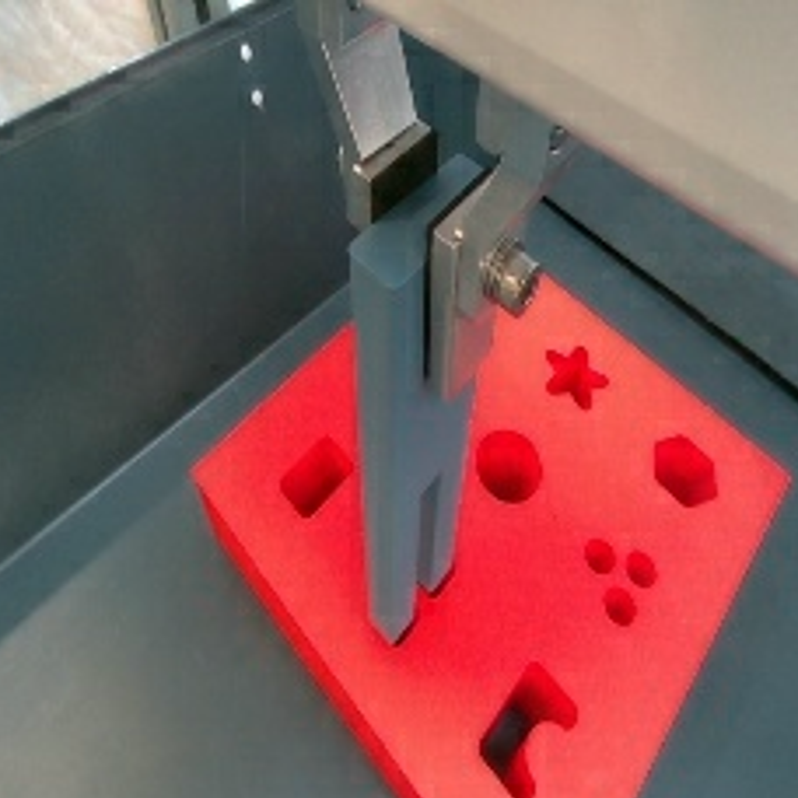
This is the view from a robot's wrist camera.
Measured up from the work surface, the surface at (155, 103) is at 5.1 in.
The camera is 11.3 in above the work surface.
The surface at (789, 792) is 0.0 in above the work surface.
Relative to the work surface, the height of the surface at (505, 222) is 8.7 in.
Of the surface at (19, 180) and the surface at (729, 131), the surface at (729, 131) is higher.
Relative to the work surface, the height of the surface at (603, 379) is 1.9 in.
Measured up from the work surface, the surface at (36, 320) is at 3.2 in.
